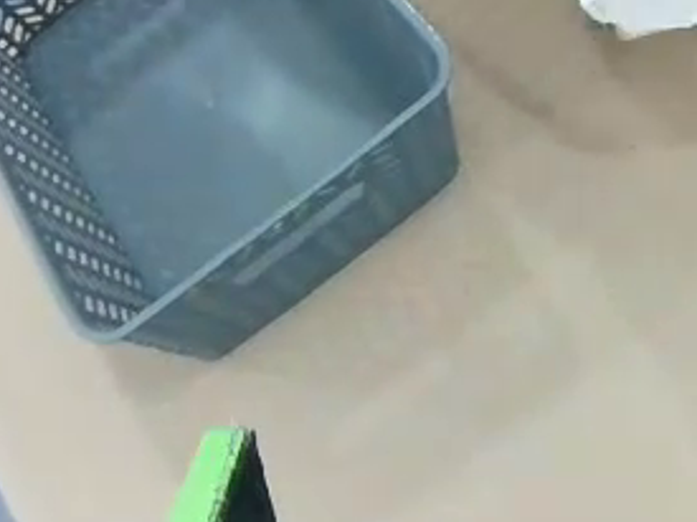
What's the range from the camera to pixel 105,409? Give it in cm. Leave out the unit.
55.3
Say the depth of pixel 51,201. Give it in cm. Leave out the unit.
50.4
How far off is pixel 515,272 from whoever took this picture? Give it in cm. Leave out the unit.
51.2
